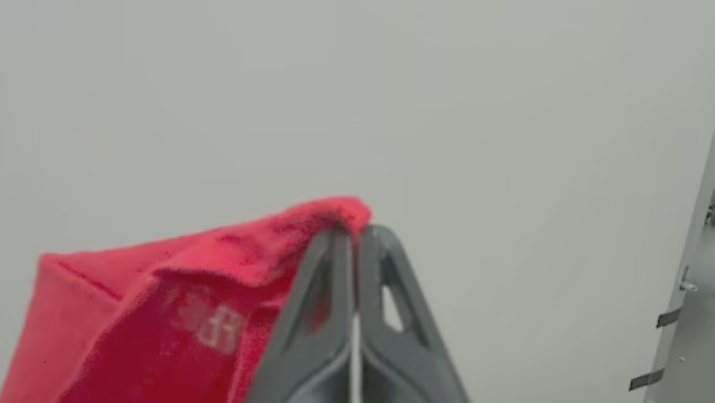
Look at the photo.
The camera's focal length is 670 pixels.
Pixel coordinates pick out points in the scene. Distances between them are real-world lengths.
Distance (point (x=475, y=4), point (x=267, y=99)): 194 mm
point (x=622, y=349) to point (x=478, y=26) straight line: 476 mm
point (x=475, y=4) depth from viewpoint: 552 mm
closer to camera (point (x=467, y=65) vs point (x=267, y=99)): point (x=267, y=99)
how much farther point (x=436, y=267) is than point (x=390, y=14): 114 mm
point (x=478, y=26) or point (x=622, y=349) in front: point (x=478, y=26)
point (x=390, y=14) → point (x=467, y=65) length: 90 mm
